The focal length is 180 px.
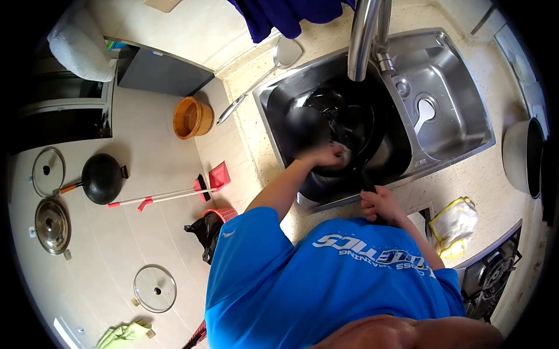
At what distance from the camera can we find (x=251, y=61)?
471 millimetres

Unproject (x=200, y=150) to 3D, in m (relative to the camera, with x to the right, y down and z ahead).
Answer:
(-0.844, -0.313, 1.708)

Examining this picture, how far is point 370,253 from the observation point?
22.9 cm

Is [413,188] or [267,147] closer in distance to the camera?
[413,188]

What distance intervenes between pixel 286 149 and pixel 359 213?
0.292m

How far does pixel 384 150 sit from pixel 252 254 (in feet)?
1.654

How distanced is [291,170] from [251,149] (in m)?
0.164

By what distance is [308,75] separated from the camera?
46.2cm

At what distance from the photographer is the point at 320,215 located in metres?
0.469

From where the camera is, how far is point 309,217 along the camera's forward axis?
0.480 metres

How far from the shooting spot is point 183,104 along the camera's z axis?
4.457 feet

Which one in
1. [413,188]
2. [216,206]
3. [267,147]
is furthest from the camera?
[216,206]

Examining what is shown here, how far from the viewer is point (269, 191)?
38.6 cm

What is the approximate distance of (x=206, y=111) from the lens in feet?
4.575

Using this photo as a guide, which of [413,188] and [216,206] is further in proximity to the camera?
[216,206]

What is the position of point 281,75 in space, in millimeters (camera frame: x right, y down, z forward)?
(-3, -296, 441)

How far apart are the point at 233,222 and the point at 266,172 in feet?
0.759

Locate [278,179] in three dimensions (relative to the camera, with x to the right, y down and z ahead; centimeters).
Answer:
(-0.8, -0.2, 40.2)

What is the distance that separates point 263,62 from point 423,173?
0.545m

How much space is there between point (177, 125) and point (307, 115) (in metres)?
1.454

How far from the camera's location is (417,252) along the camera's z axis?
8.68 inches

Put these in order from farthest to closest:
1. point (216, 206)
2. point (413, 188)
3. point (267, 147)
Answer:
point (216, 206)
point (267, 147)
point (413, 188)
